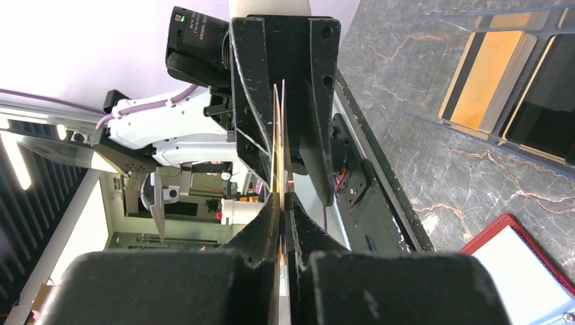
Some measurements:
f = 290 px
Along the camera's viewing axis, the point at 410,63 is 40.2 cm out.
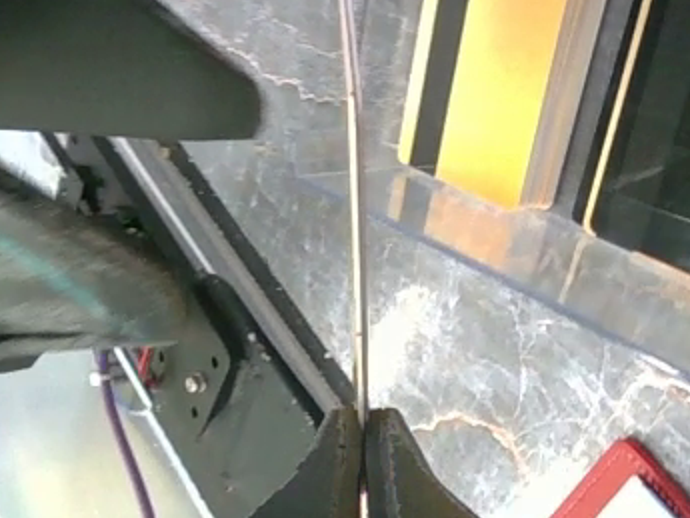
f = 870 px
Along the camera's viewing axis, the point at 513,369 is 29.3 cm out.
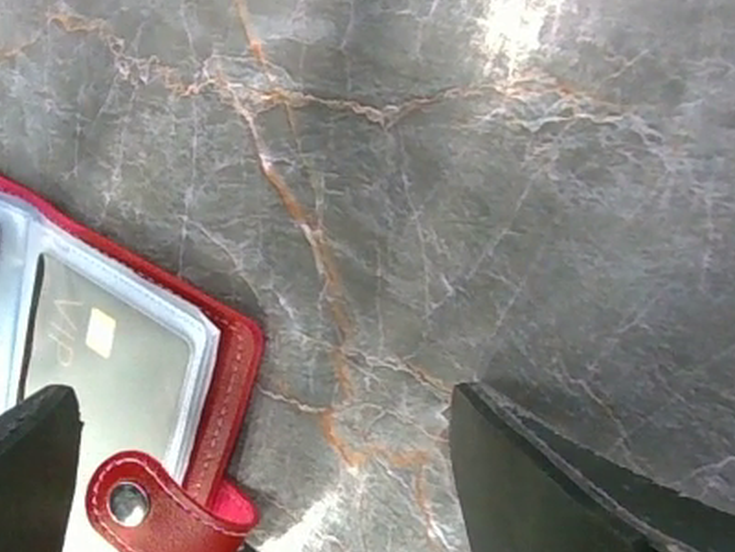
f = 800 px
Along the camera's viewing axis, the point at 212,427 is 18.2 cm out.
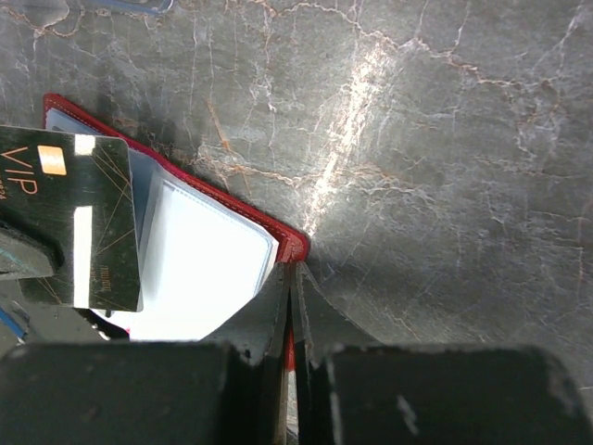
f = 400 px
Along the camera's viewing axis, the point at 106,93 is 18.1 cm out.
